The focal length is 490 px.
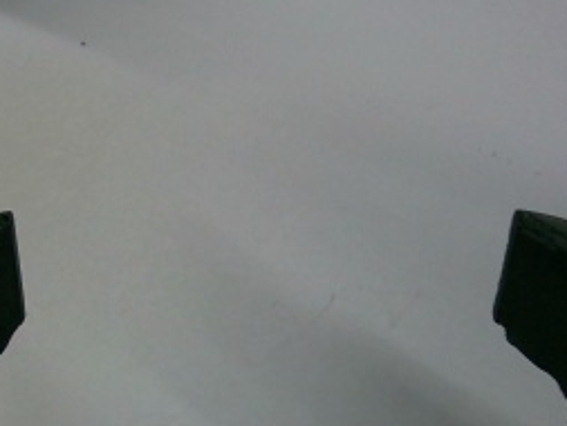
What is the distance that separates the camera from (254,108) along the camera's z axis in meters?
0.21

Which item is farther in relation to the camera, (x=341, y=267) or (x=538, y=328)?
(x=341, y=267)

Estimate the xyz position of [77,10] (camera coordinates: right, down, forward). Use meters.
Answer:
(-0.127, -0.126, 0.282)

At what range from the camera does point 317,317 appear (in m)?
0.15

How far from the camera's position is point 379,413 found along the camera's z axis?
13.4 cm

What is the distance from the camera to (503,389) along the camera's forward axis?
13.6cm

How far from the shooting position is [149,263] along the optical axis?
6.58 inches

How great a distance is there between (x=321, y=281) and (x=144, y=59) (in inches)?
6.11

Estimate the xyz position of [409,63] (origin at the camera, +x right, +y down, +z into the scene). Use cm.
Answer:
(5.3, -6.5, 21.7)

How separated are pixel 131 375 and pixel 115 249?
0.05 m

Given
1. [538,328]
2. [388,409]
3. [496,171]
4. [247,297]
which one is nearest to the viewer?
[538,328]

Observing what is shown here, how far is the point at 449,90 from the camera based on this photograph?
205 mm

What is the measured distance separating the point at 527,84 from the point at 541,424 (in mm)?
129

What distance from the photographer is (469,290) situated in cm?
15.3

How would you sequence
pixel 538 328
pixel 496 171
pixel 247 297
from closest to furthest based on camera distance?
1. pixel 538 328
2. pixel 247 297
3. pixel 496 171

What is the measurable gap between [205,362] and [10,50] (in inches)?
8.96

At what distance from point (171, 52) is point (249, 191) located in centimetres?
10.6

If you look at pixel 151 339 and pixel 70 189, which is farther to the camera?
pixel 70 189

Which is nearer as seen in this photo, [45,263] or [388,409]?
[388,409]

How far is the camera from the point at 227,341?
14.9cm

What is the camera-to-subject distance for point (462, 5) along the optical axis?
23.9 cm

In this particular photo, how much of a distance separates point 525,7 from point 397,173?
116mm

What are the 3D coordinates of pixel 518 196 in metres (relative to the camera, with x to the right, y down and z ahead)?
(0.076, -0.006, 0.171)
